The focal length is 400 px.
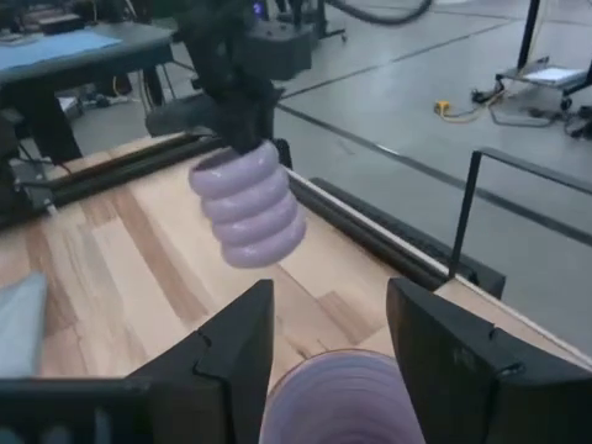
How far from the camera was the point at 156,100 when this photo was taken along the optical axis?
145.2 centimetres

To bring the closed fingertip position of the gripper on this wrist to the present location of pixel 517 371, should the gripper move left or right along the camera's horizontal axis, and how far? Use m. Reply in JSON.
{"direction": "right", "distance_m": 0.023}

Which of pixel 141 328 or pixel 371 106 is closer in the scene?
pixel 141 328

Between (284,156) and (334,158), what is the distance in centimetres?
191.2

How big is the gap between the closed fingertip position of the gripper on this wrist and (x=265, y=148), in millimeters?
253

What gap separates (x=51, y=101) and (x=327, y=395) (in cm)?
99.9

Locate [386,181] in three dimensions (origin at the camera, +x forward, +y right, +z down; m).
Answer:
(2.275, 0.513, -0.226)

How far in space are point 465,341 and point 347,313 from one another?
352mm

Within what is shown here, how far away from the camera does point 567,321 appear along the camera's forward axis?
1396 millimetres

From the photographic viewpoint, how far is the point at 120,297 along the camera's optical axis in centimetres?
46.6

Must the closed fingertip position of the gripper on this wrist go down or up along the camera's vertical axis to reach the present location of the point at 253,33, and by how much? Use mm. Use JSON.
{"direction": "up", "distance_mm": 168}

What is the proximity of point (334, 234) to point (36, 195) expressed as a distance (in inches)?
19.02

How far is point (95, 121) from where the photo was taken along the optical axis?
339.6 centimetres

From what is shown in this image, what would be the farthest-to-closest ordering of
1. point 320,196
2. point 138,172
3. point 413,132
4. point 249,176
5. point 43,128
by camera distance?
point 413,132, point 43,128, point 138,172, point 320,196, point 249,176

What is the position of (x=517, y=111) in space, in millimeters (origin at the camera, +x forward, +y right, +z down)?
(2825, 1561, -778)

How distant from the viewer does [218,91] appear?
0.336 m

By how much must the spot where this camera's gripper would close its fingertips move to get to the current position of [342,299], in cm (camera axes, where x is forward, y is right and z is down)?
(31.9, 4.0, 6.3)

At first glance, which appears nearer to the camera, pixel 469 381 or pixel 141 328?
pixel 469 381

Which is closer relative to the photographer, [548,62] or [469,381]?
[469,381]

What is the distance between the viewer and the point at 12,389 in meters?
0.035

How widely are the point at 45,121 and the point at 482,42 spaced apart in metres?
4.478

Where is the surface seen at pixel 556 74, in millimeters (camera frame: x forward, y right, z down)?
(2893, 1886, -1065)

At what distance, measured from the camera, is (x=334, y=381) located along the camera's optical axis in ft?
0.687

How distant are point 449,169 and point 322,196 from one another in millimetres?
1940

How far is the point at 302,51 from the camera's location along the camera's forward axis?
12.41 inches

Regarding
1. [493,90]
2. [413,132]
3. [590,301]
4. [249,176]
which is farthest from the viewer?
[493,90]

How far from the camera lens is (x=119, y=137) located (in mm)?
3050
